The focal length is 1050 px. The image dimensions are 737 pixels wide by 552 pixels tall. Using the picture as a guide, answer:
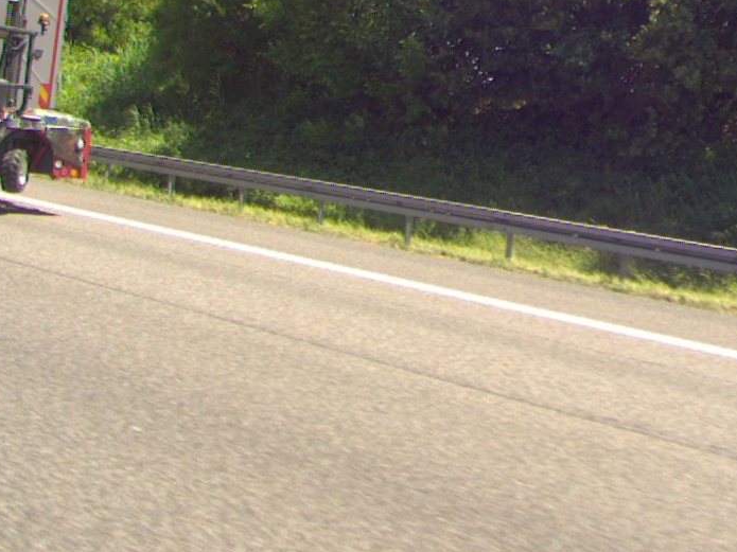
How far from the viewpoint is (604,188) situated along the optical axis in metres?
19.9

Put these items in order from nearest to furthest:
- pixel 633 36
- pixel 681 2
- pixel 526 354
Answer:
pixel 526 354 < pixel 681 2 < pixel 633 36

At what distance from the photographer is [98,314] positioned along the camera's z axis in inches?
331

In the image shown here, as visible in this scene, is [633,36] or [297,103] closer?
[633,36]

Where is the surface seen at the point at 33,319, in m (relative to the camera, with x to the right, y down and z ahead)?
(-2.28, 0.27, 7.97)

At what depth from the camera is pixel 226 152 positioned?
25077 mm

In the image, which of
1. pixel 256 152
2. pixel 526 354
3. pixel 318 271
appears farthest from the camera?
pixel 256 152

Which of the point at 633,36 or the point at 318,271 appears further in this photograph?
the point at 633,36

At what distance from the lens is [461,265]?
15.0 m

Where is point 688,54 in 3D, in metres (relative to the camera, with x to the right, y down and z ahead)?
(5.94, -3.95, 18.63)

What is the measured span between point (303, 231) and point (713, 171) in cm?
765

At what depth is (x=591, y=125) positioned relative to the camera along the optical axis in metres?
21.8

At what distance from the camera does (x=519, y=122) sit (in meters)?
22.5

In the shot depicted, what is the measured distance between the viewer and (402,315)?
982cm

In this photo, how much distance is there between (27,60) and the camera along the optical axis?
14838mm

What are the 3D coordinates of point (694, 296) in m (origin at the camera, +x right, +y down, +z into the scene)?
(4.67, 0.32, 14.65)

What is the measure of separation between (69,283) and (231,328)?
2034mm

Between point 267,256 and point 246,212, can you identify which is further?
point 246,212

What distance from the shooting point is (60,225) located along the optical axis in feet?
47.4

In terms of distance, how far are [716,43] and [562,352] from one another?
11906 mm

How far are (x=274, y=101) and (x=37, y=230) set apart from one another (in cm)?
1526

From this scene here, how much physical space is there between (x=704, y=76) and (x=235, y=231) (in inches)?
367

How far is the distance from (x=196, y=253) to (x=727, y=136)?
1195 cm
